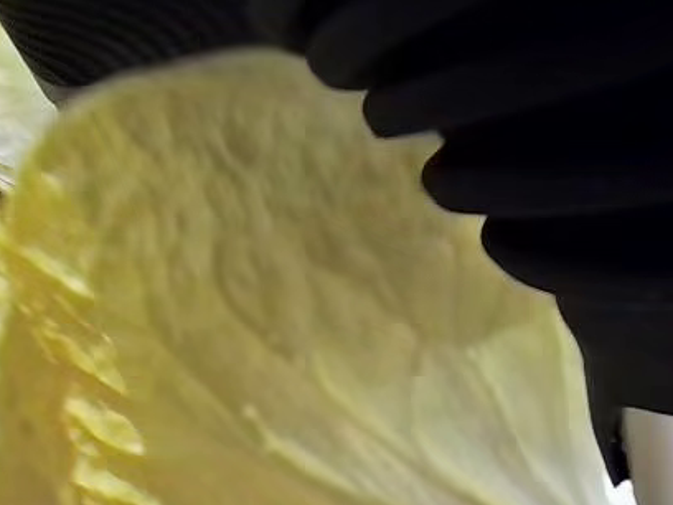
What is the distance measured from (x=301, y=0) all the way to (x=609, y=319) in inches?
1.79

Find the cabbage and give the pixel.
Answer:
[274, 398]

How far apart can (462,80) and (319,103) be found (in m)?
0.08

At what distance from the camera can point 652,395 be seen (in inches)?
2.33

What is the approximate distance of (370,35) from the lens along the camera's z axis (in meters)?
0.05

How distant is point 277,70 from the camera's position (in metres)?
0.12

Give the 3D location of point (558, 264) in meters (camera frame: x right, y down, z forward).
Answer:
(0.024, 0.002, 0.055)

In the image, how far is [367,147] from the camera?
0.12m

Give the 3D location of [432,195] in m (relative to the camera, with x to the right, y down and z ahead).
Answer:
(0.011, -0.006, 0.060)

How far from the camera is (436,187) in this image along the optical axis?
0.06m

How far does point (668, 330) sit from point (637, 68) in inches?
1.07

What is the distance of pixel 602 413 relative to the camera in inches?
2.66

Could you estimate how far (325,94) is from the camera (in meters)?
0.12

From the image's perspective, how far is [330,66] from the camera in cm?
5.4
